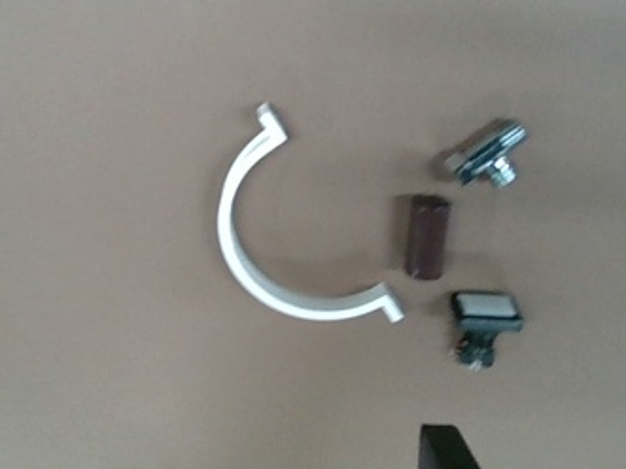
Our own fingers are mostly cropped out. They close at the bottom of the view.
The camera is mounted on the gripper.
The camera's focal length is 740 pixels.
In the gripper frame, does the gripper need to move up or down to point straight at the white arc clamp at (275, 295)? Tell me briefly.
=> Move the gripper down.
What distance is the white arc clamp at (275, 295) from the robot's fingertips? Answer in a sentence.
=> Measured from the fingertips, the white arc clamp at (275, 295) is 42 centimeters away.
